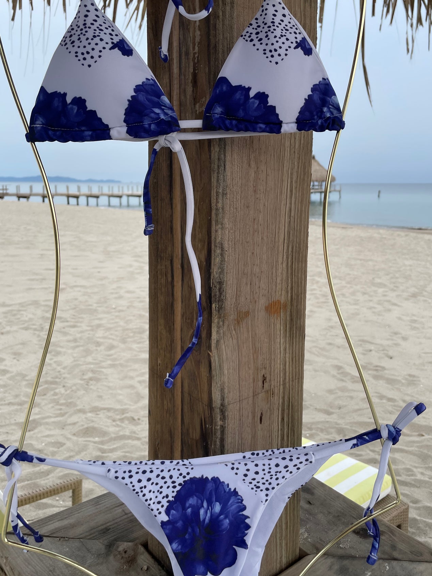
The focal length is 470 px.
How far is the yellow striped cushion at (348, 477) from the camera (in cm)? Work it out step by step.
Endpoints: (326, 461), (384, 496)
True size ≈ 27.3 cm
Size in the image = sqrt((384 - 326)^2 + (496 - 461)^2) = 68 px
Distance = focal length * true size / size in the image = 470 * 27.3 / 68 = 188.7 cm
